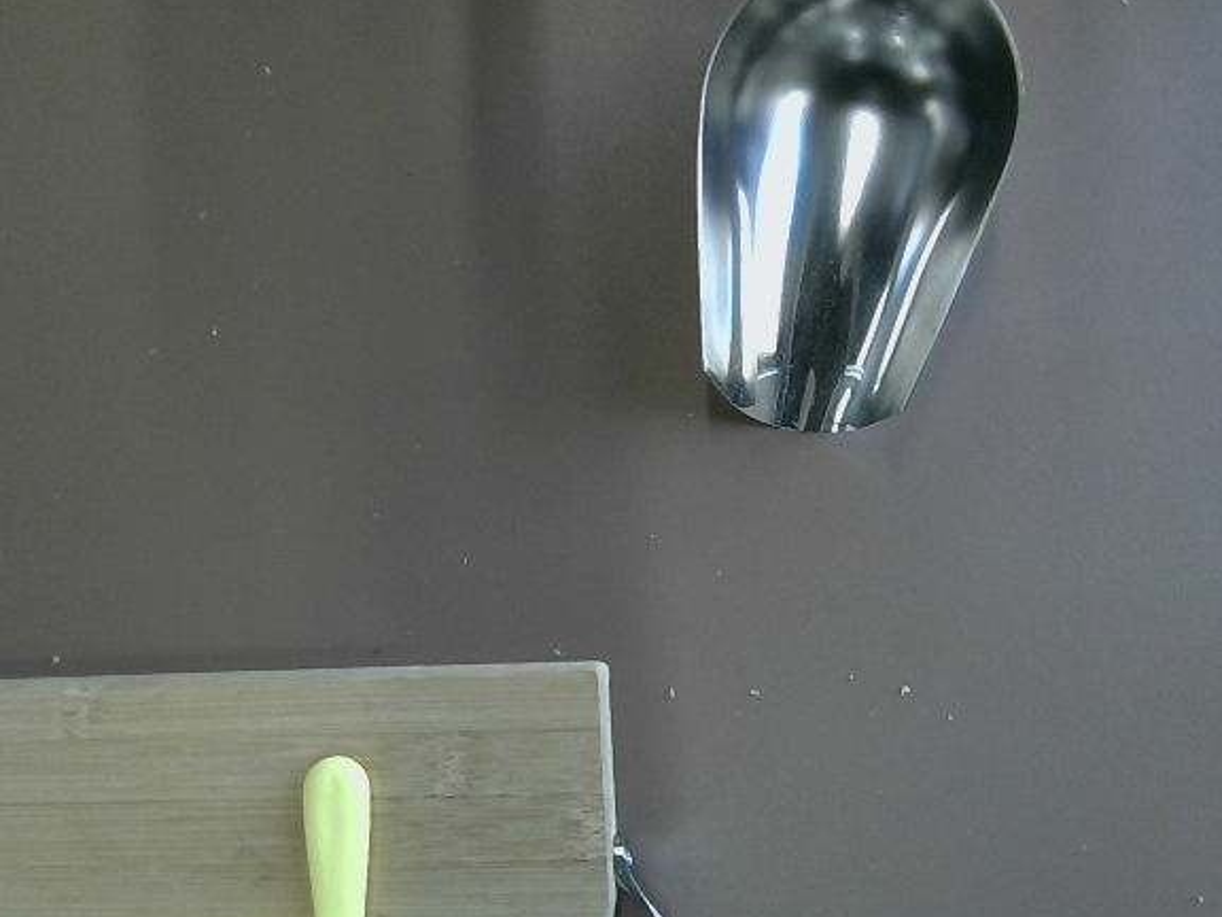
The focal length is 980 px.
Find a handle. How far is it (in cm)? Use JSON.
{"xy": [336, 794], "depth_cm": 32.5}
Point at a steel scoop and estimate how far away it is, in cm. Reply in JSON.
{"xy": [860, 107], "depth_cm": 30.8}
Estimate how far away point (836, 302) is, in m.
0.315
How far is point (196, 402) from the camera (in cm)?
35.4
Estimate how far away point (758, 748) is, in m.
0.339
